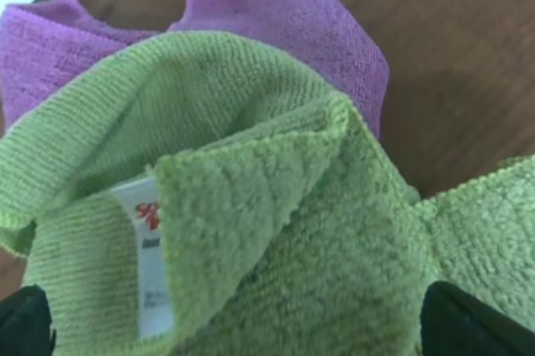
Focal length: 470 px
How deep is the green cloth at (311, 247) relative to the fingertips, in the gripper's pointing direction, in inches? ~0.7 in.
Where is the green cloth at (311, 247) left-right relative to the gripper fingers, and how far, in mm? 19 mm to the right.
